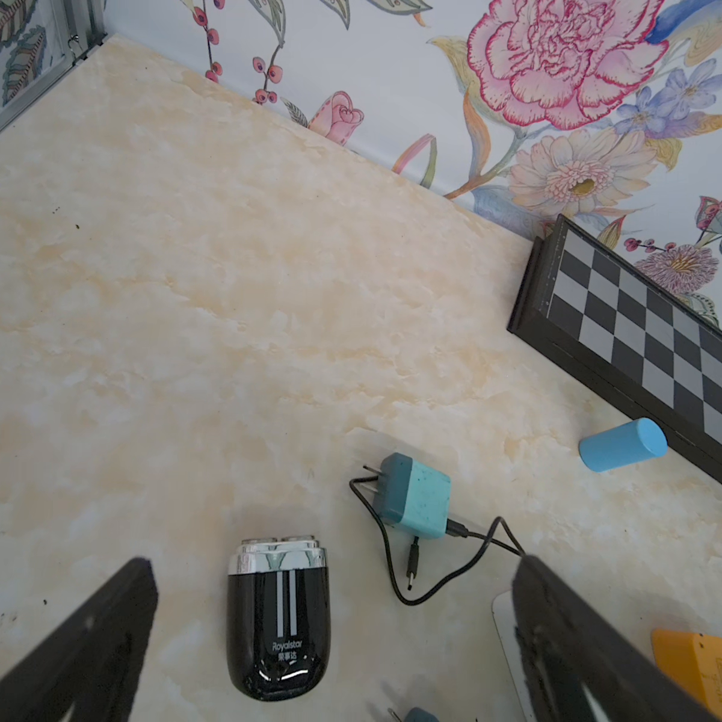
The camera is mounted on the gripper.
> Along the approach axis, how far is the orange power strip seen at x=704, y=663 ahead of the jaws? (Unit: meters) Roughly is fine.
0.10 m.
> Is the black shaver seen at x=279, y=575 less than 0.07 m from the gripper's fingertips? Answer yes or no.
No.
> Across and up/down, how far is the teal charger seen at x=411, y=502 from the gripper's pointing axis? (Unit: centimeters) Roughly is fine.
5 cm right, 11 cm down.
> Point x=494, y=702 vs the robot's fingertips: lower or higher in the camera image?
Lower.
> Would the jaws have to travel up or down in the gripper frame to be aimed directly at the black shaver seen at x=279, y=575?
Down.
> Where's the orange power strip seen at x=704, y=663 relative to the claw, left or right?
Right.
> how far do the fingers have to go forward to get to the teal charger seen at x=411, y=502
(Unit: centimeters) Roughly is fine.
13 cm.
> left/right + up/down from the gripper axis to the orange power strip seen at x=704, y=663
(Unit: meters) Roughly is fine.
0.25 m right, 0.22 m down.
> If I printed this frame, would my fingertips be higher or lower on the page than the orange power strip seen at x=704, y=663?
Higher.
